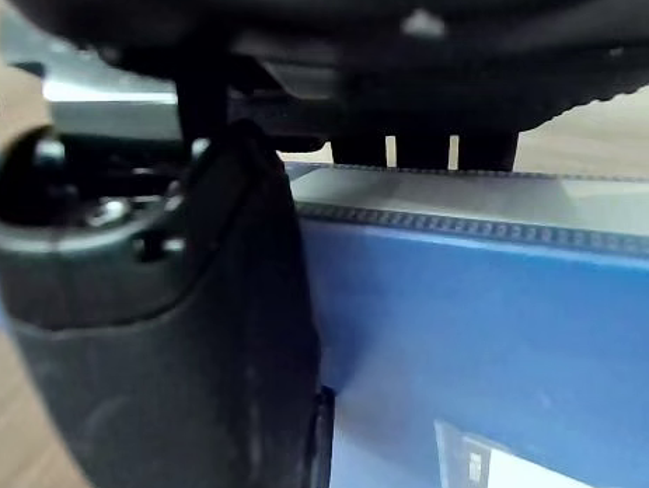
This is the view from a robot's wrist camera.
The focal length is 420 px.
point (484, 335) distance from the blue folder seen at (581, 354): 1.6 centimeters
viewer distance to point (360, 366): 9.3 centimeters
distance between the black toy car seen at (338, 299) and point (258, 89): Black toy car not found
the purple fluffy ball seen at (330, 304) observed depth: No purple fluffy ball in view
